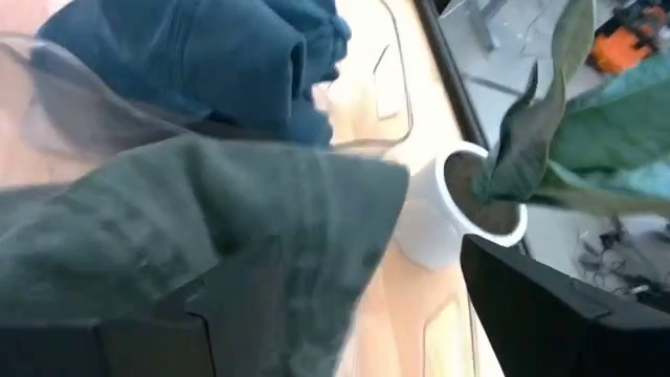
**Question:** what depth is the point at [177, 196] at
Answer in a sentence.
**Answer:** The camera is separated from the point at [177, 196] by 10.6 centimeters.

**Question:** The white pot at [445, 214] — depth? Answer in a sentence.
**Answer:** The depth of the white pot at [445, 214] is 24.9 centimeters.

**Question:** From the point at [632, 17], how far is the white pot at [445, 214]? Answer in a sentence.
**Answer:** The white pot at [445, 214] lies at a distance from the point at [632, 17] of about 428.7 centimeters.

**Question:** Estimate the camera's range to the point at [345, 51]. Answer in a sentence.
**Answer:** The estimated depth of the point at [345, 51] from the camera is 21.0 centimeters.

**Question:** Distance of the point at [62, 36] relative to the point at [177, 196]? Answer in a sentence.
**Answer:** The distance from the point at [177, 196] to the point at [62, 36] is 17.1 centimeters.

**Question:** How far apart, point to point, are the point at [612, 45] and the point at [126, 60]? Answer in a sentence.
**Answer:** Going straight from the point at [612, 45] to the point at [126, 60] covers 434.9 centimeters.

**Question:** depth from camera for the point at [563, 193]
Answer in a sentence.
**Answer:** As far as I can tell, the point at [563, 193] is 19.9 centimeters from the camera.

